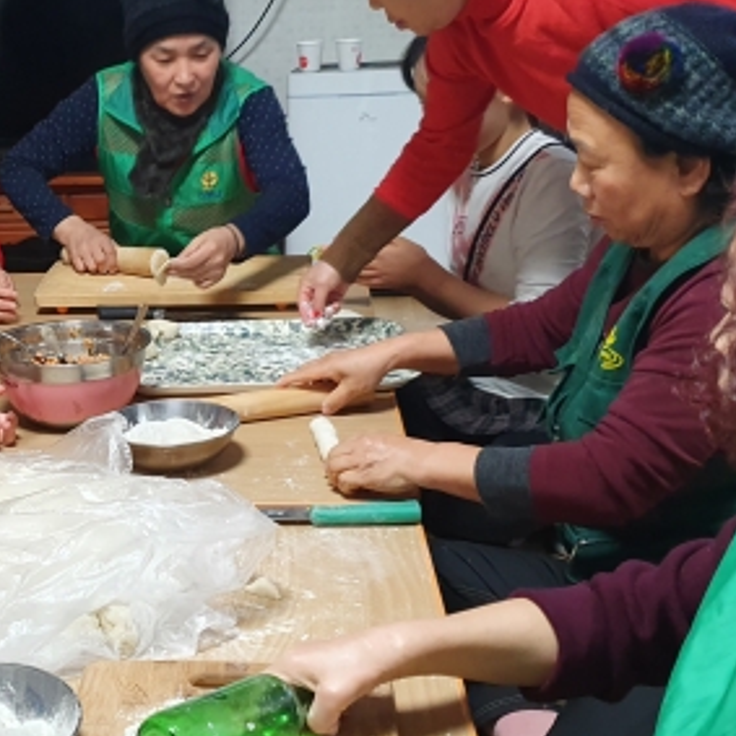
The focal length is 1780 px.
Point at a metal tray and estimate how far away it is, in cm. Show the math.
Position in the image: (250, 352)
Edge pixels: (144, 368), (407, 331)
Apparent size = √((407 - 144)² + (368 - 331)²) = 266 px
Physical size ≈ 36.6 cm
Distance from the camera = focal length × physical size / apparent size = 1780 × 36.6 / 266 = 244.9 cm
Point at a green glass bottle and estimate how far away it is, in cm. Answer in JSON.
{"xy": [222, 734], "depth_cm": 137.4}
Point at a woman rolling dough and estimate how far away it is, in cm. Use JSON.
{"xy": [167, 141], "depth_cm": 331.8}
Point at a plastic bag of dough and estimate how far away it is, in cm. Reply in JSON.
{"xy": [27, 563], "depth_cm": 164.0}
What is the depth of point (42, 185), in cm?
337.6
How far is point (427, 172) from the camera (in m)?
2.769
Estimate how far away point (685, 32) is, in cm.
187.0
